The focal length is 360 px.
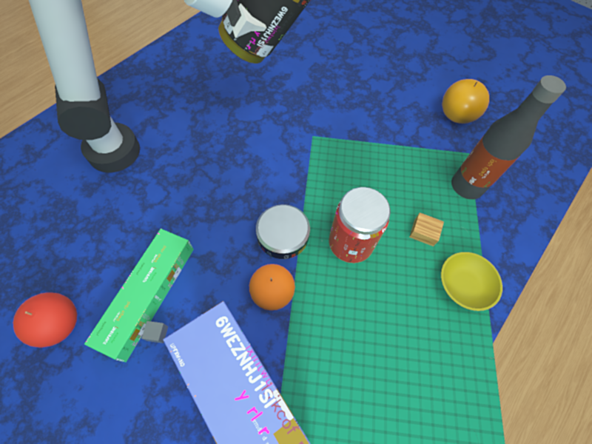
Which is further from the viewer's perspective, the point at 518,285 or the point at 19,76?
the point at 19,76

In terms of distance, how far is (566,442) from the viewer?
45.78 inches

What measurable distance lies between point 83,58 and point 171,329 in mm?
388

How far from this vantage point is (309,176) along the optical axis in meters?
0.649

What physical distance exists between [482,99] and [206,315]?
613 mm

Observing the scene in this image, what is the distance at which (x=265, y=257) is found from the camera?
57.9 cm

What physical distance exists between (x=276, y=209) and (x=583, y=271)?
1463 millimetres

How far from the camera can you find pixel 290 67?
77.4 centimetres

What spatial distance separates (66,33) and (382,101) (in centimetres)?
54.5

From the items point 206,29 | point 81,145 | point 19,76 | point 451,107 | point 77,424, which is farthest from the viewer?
point 19,76

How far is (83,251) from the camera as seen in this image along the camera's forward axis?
575mm

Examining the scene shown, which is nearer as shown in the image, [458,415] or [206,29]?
[458,415]

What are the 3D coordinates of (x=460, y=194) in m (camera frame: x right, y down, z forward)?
(0.290, -0.049, 0.636)

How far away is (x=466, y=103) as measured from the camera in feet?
2.157

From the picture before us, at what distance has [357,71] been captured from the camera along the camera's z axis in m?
0.775

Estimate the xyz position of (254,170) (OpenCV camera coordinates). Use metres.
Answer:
(-0.074, -0.093, 0.654)

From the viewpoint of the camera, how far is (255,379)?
0.315m
